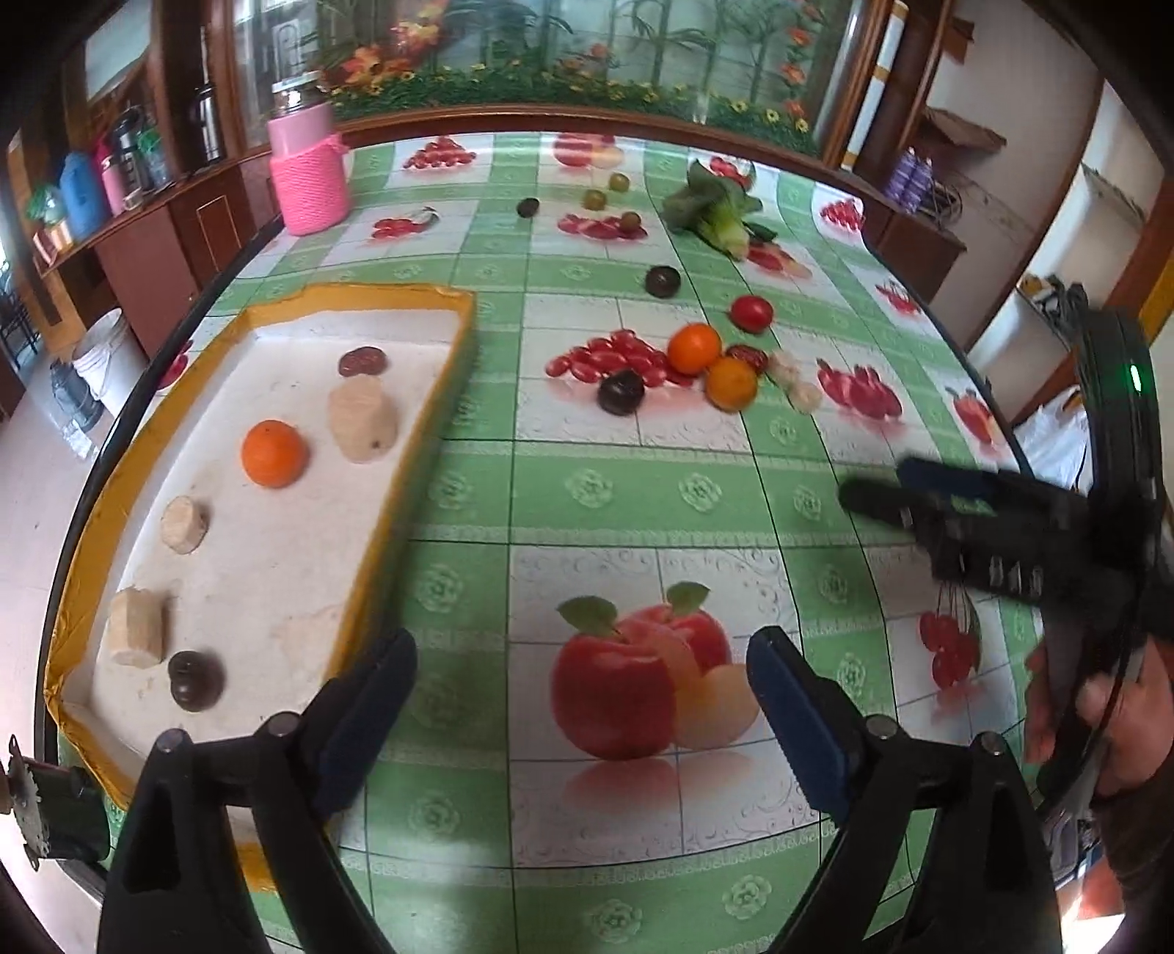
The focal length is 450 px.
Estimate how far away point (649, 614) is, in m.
0.19
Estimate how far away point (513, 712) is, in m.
0.16
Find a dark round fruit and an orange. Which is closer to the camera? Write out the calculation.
Dark round fruit: pixel (621, 392), depth ~ 23.6 cm
Orange: pixel (275, 455), depth ~ 18.4 cm
Depths: 18.4 < 23.6
Closer to the camera: orange
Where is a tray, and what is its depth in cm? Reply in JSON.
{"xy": [283, 588], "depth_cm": 17.4}
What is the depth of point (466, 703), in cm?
16.2
